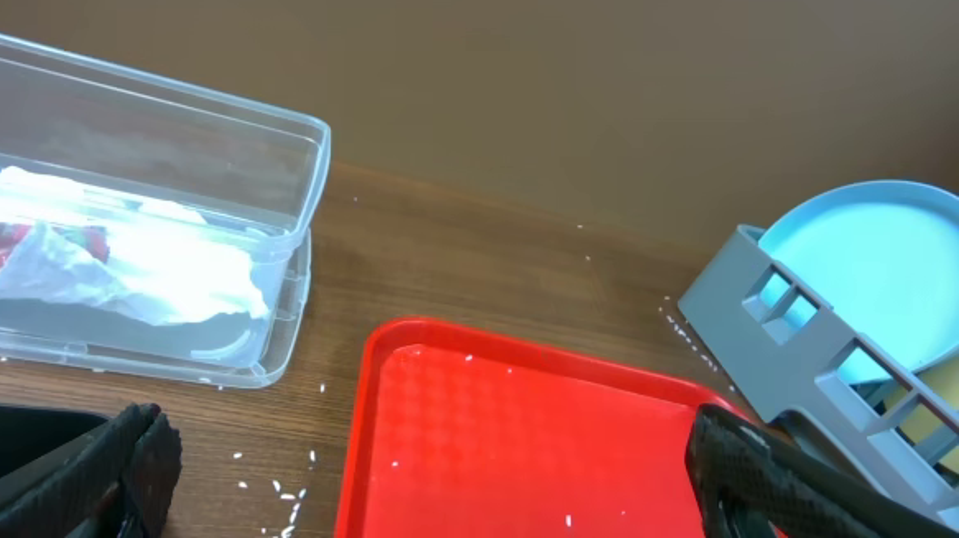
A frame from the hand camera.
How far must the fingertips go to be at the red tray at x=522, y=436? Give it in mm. About 263 mm.
